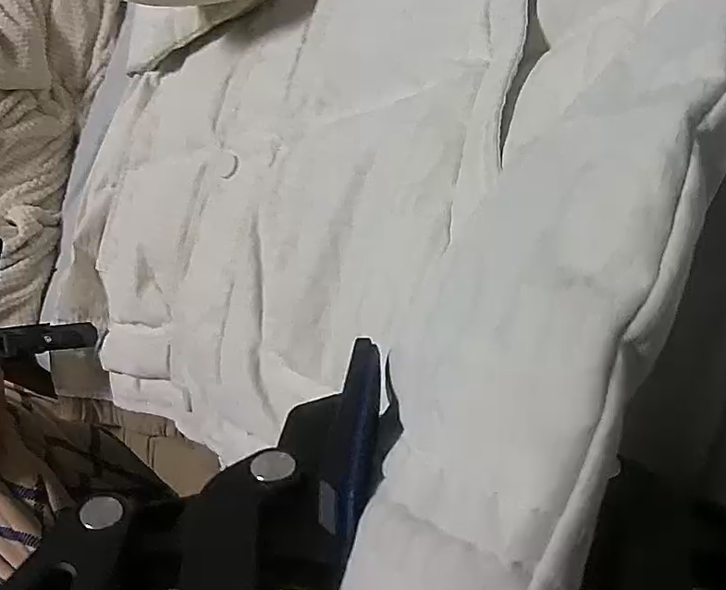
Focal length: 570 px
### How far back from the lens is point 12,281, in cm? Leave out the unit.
80.3

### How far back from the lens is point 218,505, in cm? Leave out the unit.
7.8

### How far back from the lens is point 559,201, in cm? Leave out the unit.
8.8

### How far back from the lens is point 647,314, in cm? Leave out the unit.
7.4

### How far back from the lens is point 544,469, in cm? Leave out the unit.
6.8

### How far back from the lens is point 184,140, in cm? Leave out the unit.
36.0

